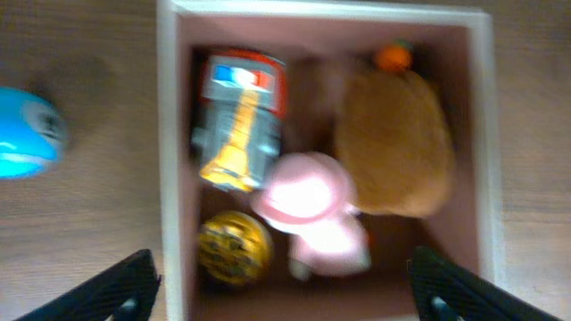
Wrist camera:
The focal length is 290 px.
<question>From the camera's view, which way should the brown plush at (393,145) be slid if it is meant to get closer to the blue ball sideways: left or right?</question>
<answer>left</answer>
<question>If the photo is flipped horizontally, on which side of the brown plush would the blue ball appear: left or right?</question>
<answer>right</answer>
